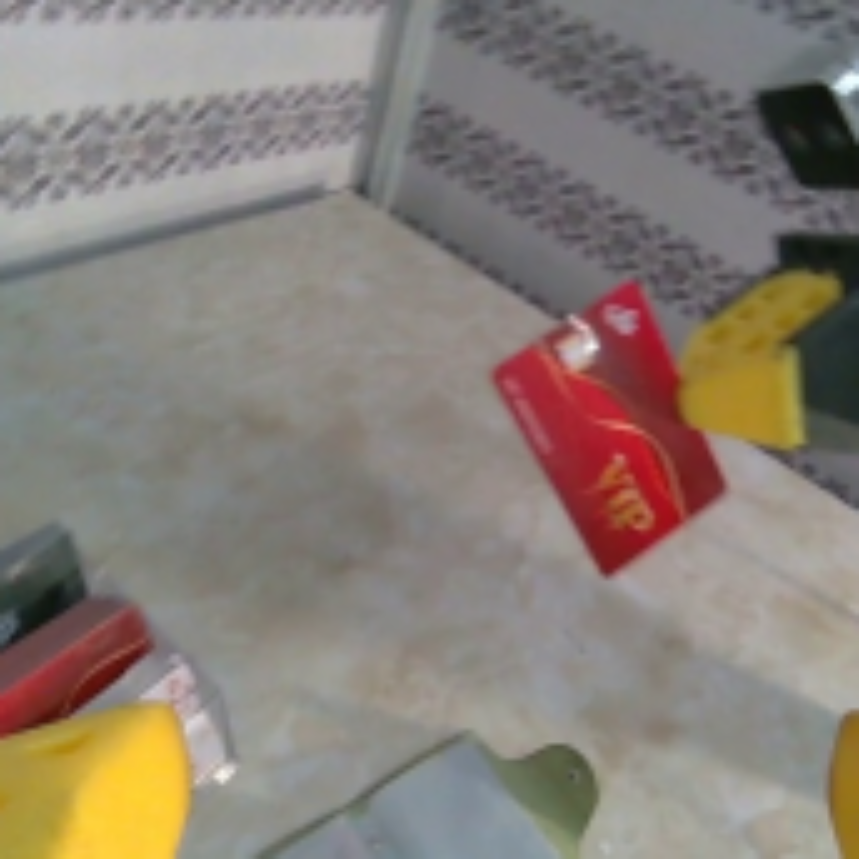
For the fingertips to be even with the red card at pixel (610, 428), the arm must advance one hundred sixty-six millimetres.
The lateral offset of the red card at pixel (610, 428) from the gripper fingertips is thirty-one millimetres right.
